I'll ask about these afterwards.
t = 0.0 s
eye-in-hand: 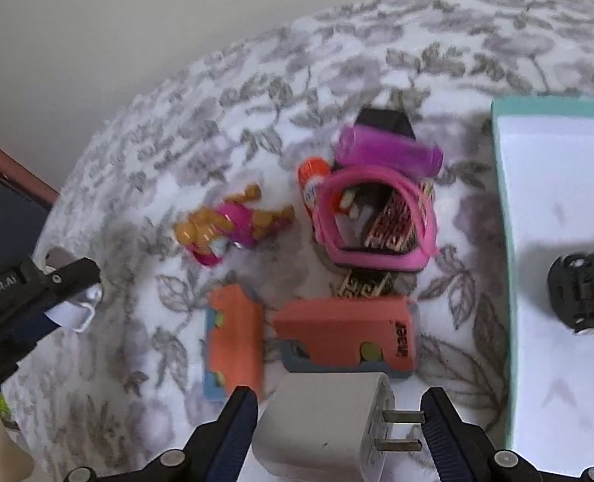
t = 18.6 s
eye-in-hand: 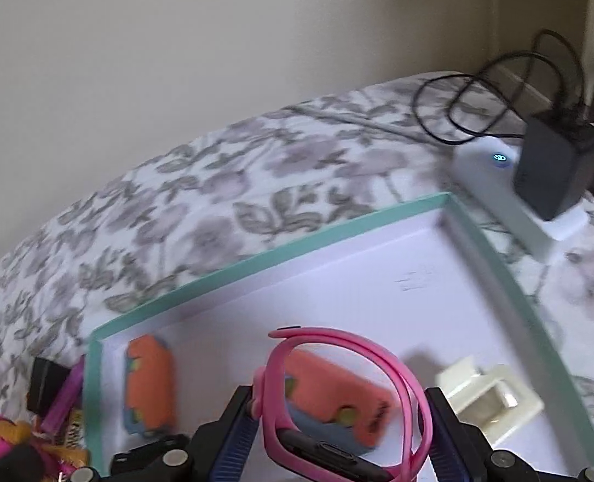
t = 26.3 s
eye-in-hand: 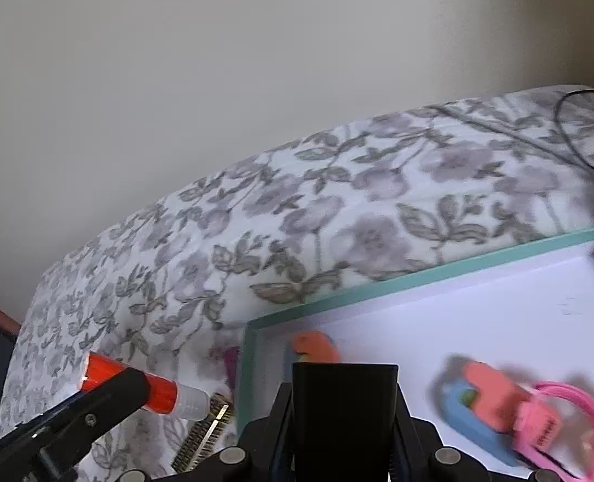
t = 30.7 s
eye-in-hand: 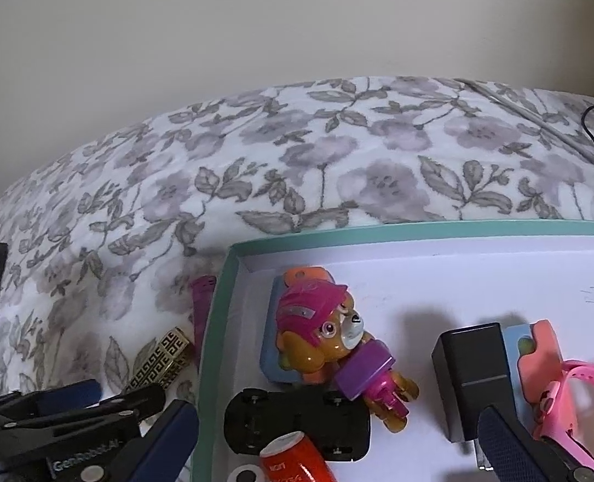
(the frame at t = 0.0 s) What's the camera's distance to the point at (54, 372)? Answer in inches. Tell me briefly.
About 13.1in from the camera.

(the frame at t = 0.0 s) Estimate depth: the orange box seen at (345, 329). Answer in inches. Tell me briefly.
Somewhere near 5.7in.

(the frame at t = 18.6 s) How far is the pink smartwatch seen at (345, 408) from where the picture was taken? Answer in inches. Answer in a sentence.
I'd estimate 5.9in.

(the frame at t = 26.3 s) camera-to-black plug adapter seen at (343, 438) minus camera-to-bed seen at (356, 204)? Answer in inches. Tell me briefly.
Just about -9.7in.

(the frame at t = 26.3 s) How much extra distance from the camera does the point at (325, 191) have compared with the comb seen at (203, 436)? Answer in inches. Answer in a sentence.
My estimate is 5.1in.

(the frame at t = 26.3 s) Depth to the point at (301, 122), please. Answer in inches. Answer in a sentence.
The depth is 18.5in.

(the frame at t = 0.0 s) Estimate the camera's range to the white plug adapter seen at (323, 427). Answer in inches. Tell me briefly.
Looks like 3.7in.

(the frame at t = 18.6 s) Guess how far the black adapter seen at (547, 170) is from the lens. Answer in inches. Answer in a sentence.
It's 6.3in away.

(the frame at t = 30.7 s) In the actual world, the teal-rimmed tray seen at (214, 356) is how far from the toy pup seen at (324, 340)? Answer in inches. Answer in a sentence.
I'd say 3.0in.

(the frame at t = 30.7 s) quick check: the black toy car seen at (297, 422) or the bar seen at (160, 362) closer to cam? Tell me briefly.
The black toy car, I think.

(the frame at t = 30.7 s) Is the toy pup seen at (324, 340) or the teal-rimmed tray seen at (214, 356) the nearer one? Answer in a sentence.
It looks like the toy pup is nearer.

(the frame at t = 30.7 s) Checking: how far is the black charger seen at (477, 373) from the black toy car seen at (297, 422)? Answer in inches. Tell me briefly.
Roughly 3.4in.

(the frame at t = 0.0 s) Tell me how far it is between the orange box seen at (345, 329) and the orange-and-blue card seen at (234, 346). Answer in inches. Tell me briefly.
Approximately 2.8in.

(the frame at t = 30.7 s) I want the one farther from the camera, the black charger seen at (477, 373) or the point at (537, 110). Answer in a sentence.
I think the point at (537, 110).

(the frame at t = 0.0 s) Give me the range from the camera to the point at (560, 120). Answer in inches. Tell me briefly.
5.9in from the camera.

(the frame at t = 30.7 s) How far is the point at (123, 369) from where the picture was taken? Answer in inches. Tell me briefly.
Roughly 8.6in from the viewpoint.

